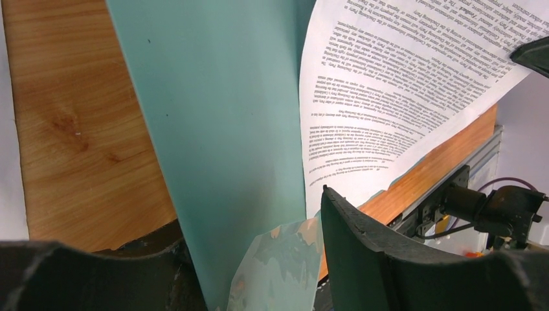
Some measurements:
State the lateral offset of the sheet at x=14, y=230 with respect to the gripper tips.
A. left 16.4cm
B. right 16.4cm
A

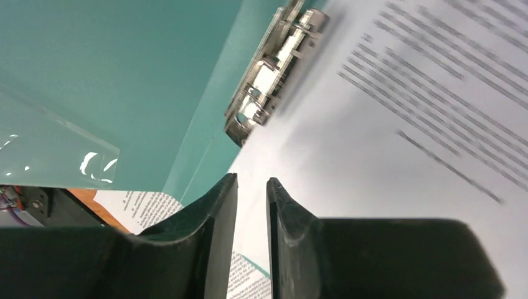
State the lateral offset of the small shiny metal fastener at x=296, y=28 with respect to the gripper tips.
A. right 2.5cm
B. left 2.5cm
A

